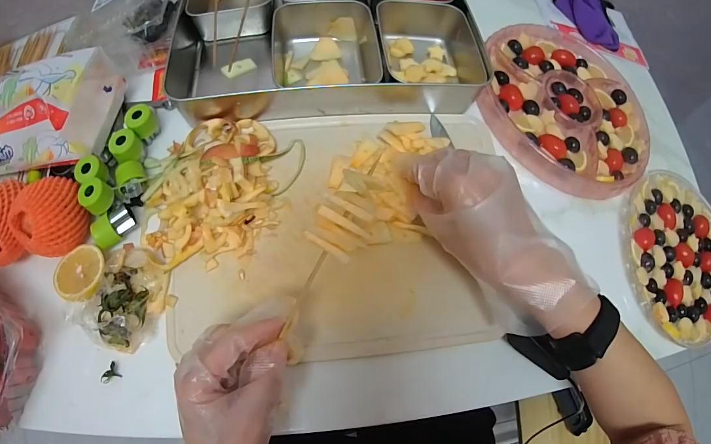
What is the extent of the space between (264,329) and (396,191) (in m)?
0.181

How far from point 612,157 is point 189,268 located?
0.491 meters

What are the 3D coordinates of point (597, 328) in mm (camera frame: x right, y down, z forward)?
(185, 75, 258)

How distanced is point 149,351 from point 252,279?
4.72 inches

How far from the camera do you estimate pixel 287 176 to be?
0.382 metres

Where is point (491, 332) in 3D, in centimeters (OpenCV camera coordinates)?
(12.5, 9.8, 34.4)

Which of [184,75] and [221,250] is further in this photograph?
[184,75]

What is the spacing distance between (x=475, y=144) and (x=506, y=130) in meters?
0.040

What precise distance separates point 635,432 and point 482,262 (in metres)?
0.206

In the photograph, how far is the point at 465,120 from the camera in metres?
0.419

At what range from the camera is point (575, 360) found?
0.275 meters

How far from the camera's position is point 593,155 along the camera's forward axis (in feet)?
1.360

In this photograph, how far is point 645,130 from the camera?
436mm

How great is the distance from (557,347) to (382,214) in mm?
192

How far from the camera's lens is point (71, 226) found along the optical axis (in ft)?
1.028

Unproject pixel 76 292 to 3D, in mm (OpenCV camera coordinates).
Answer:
(-246, 55, 291)

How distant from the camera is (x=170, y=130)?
0.404 metres

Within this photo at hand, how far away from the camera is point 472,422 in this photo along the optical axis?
18.31 inches

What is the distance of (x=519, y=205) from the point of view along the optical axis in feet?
0.962
